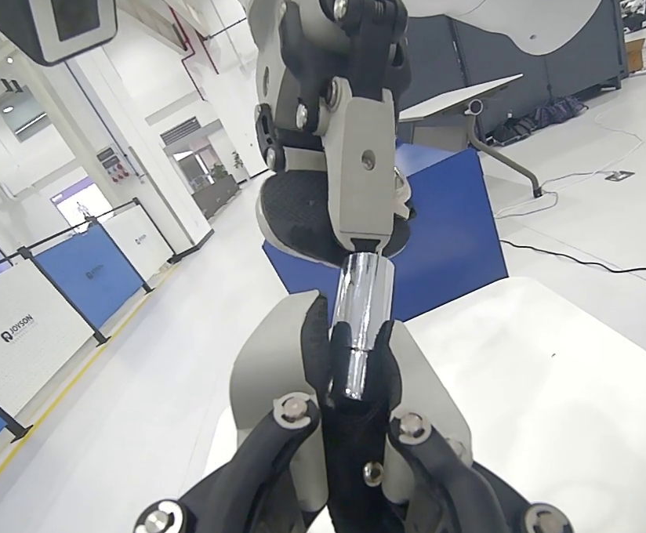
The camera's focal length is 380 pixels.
1. Is it pixel <437, 130> or the chrome lock cylinder at <360, 302> that's closer to the camera?
The chrome lock cylinder at <360, 302>
2. Say the depth of pixel <320, 13>. Give it in cm.
13 centimetres
3. Depth check: which is nearer the camera, pixel <567, 349> or pixel <60, 251>?
Pixel <567, 349>
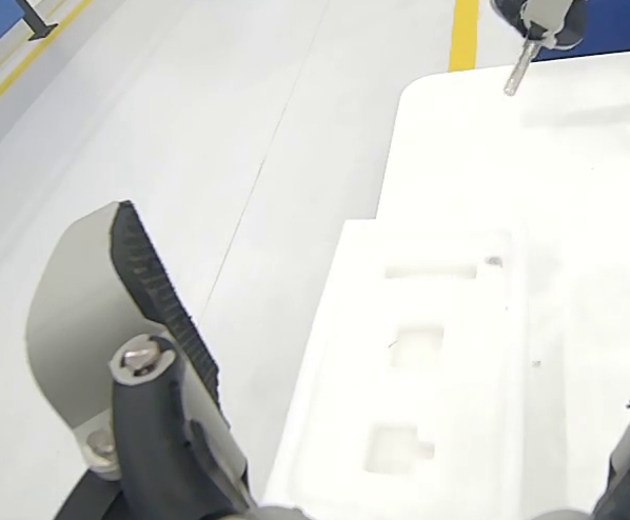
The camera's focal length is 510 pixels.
4. Is it pixel <486, 350> or pixel <52, 108> that's closer to the camera?
Pixel <486, 350>
5. Say the depth of pixel <251, 50>. Give it in cm.
223 centimetres
6. Depth check: which is nearer the camera, pixel <575, 364> or pixel <282, 380>?
Pixel <575, 364>
